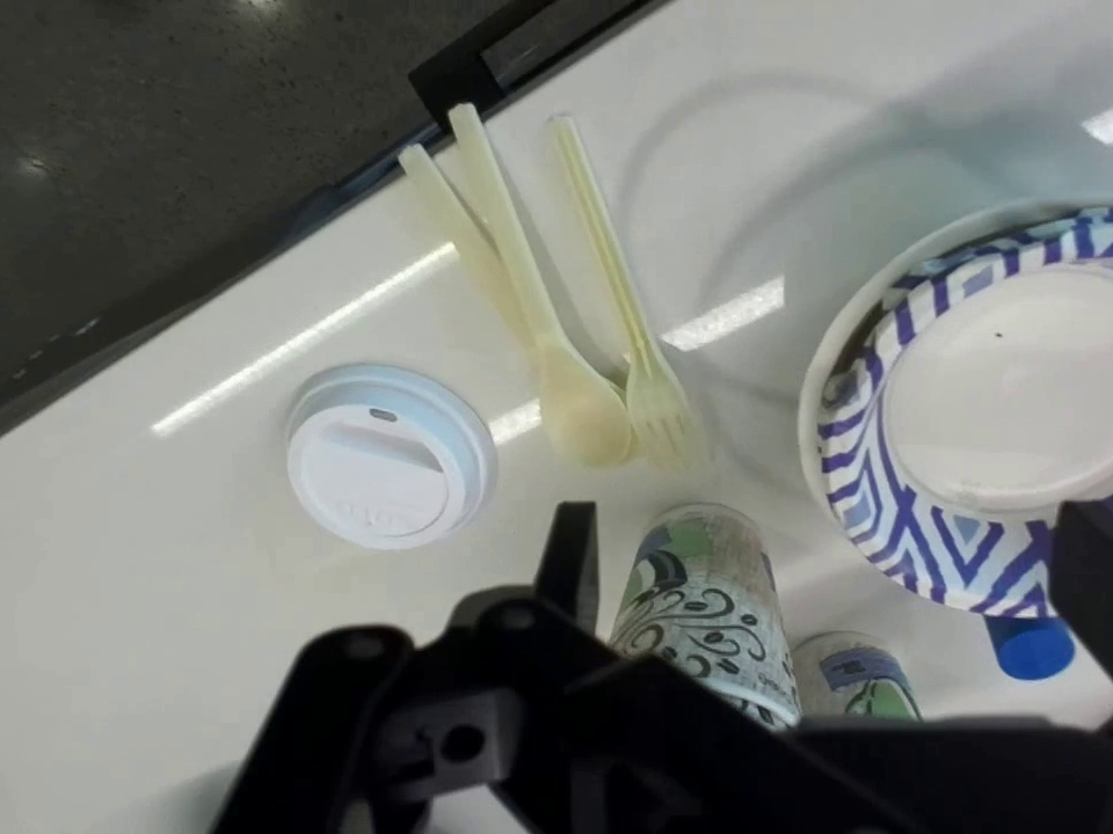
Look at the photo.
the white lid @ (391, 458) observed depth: 358 millimetres
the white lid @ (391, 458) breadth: 87 millimetres
